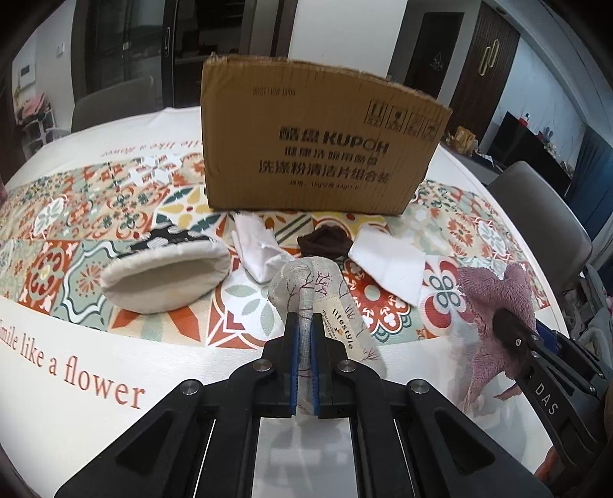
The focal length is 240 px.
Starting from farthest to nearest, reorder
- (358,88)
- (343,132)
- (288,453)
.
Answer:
1. (343,132)
2. (358,88)
3. (288,453)

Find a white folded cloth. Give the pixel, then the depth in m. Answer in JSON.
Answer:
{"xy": [387, 264], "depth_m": 0.214}

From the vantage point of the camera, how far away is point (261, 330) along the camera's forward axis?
0.166 metres

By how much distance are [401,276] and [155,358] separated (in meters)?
0.221

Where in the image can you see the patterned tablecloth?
(77, 238)

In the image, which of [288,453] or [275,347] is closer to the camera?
[275,347]

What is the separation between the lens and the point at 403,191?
0.243 meters

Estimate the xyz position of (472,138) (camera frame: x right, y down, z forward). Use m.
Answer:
(1.708, -1.240, 1.695)

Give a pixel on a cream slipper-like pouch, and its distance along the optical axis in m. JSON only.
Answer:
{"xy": [165, 276], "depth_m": 0.151}

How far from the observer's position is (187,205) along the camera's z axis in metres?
0.236

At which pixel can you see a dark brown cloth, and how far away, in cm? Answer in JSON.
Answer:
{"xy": [322, 241], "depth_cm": 21.5}

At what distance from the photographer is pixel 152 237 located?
166mm

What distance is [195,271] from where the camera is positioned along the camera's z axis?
165 mm

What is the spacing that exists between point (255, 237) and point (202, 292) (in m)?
0.067

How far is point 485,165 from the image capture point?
6.106 ft

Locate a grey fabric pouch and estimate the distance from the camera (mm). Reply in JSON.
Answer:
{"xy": [310, 291], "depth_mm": 127}

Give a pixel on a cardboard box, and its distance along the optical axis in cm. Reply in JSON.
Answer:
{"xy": [318, 142], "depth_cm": 18.7}

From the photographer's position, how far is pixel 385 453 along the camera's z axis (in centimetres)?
3.9

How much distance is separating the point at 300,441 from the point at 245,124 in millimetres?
236

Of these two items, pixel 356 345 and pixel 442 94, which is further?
pixel 442 94

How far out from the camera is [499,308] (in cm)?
13.1

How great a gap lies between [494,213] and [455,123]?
237.2 centimetres

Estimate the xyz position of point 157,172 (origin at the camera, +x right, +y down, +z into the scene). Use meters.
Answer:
(-0.209, -0.126, 0.272)
